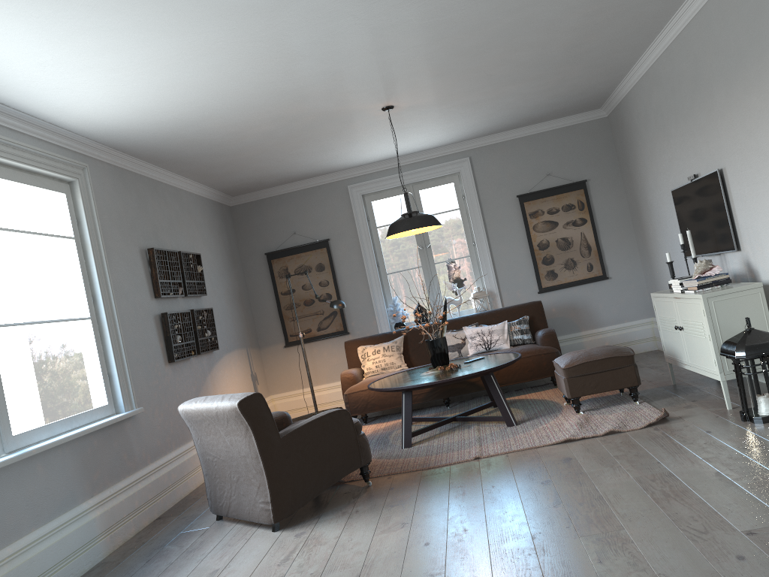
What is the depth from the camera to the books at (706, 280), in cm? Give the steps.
Opposite edges: (683, 284), (729, 277)
True size across the line of sight ≈ 32.9 cm
Size in pixels = √((729 - 683)² + (284 - 277)²) = 47 px
Focal length ≈ 670 px
Distance from the camera = focal length × true size / size in pixels = 670 × 32.9 / 47 = 469.0 cm
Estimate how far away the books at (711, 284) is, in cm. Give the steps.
Opposite edges: (687, 290), (731, 280)
True size across the line of sight ≈ 31.6 cm
Size in pixels = √((731 - 687)² + (290 - 280)²) = 45 px
Distance from the camera = focal length × true size / size in pixels = 670 × 31.6 / 45 = 470.5 cm
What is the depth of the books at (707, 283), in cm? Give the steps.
Opposite edges: (684, 285), (730, 278)
True size across the line of sight ≈ 32.5 cm
Size in pixels = √((730 - 684)² + (285 - 278)²) = 47 px
Distance from the camera = focal length × true size / size in pixels = 670 × 32.5 / 47 = 463.3 cm
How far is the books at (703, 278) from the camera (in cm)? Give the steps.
Opposite edges: (682, 281), (729, 276)
True size across the line of sight ≈ 32.8 cm
Size in pixels = √((729 - 682)² + (281 - 276)²) = 47 px
Distance from the camera = focal length × true size / size in pixels = 670 × 32.8 / 47 = 467.6 cm
